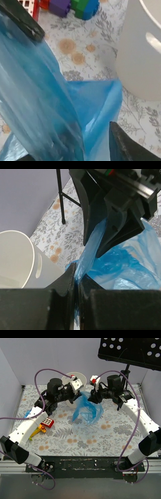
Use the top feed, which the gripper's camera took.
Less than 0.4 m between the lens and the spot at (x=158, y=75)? Yes.
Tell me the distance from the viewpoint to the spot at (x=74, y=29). Approximately 0.505 m.
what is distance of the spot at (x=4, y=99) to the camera Approximately 0.081 m.
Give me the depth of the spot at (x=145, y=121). Approximately 0.427 m.
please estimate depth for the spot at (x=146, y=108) Approximately 0.437 m.
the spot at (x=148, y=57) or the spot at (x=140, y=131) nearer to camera The spot at (x=148, y=57).
